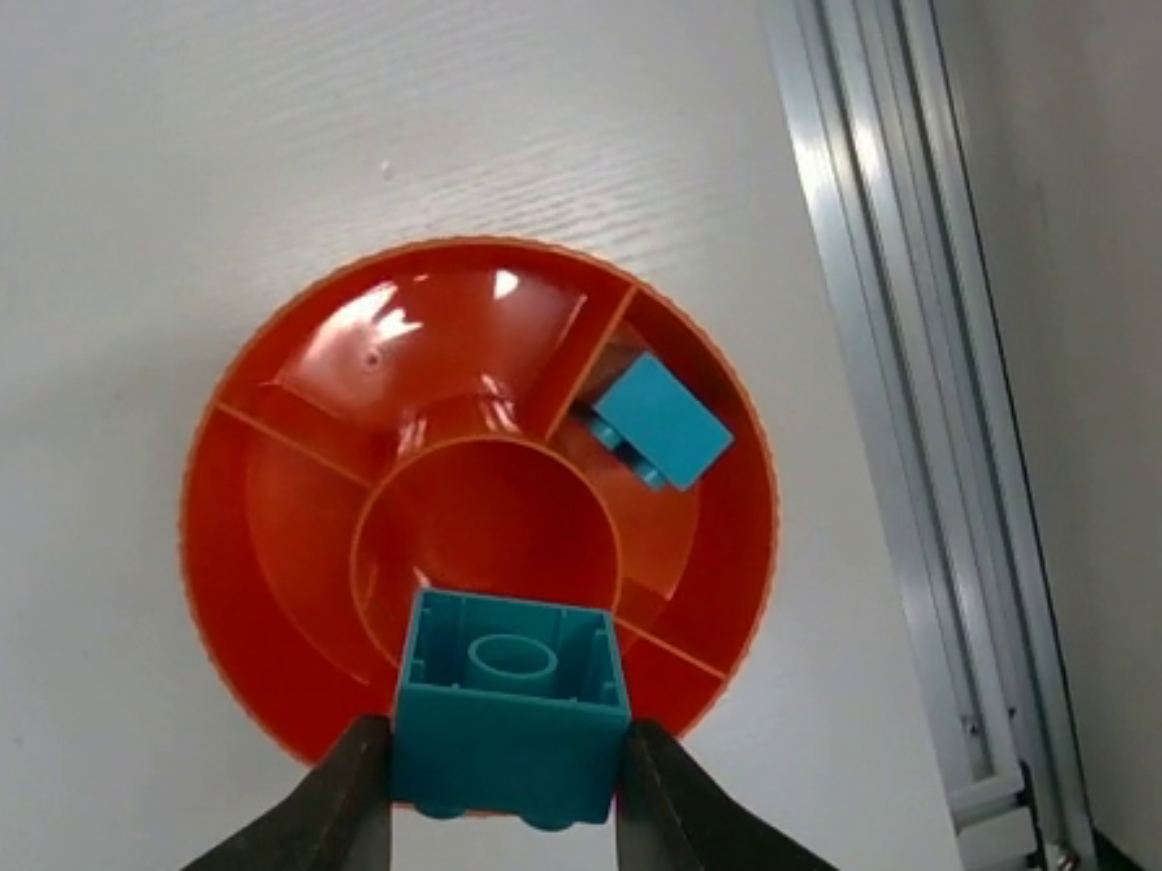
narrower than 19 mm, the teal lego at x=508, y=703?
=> nope
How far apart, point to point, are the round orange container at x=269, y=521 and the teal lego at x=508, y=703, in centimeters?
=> roughly 17.5 cm
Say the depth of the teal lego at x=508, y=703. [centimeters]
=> roughly 13.8 cm
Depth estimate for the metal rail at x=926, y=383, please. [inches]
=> roughly 14.7 in
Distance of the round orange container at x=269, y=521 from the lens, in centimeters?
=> roughly 29.4 cm
